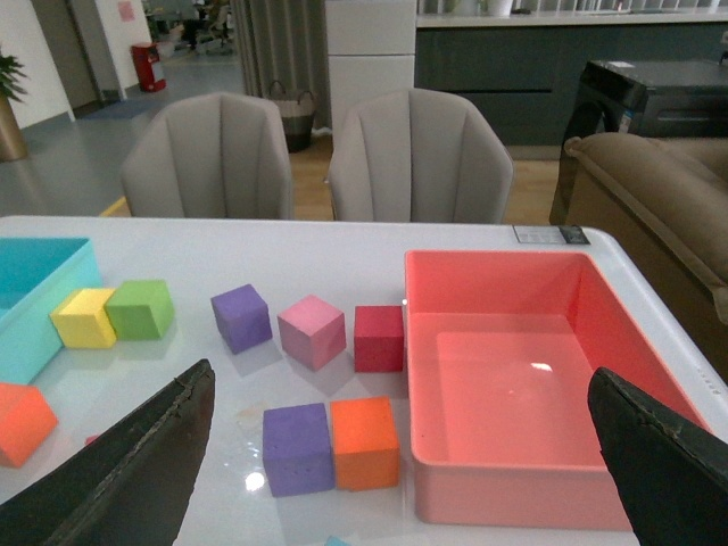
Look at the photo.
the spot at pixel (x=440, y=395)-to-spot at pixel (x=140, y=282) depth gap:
9.8cm.
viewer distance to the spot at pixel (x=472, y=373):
56.1cm.
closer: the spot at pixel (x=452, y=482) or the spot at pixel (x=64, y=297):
The spot at pixel (x=452, y=482).
